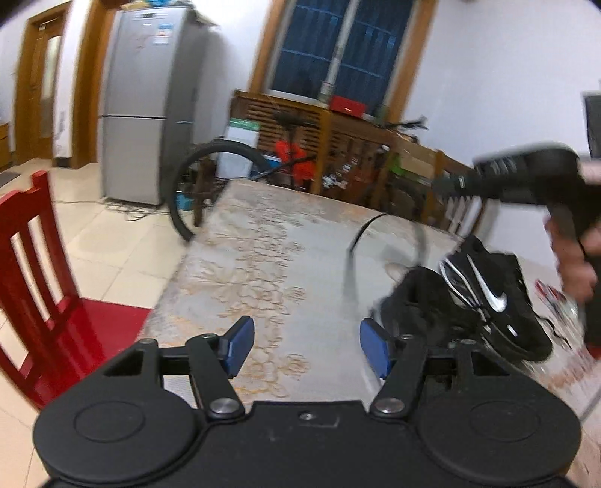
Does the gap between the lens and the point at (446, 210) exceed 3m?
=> no
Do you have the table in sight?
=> yes
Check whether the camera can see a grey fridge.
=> yes
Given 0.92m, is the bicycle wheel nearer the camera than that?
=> no
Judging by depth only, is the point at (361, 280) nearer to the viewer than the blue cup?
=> I don't see any blue cup in this image.
